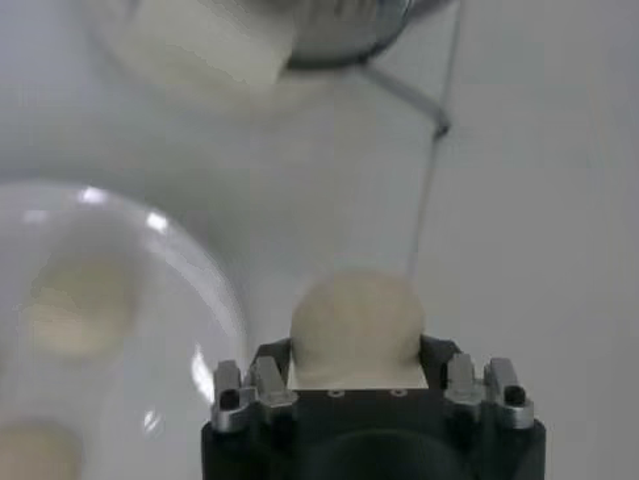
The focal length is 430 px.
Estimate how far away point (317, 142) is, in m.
0.488
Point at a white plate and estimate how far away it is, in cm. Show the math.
Pixel: (130, 397)
Endpoints: (79, 187), (79, 434)
Size in pixels = 434 - 187 = 247 px
Actual size: about 20.7 cm
Depth = focal length * actual size / size in pixels = 430 * 20.7 / 247 = 36.0 cm
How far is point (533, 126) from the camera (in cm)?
63.4
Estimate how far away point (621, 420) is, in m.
0.720
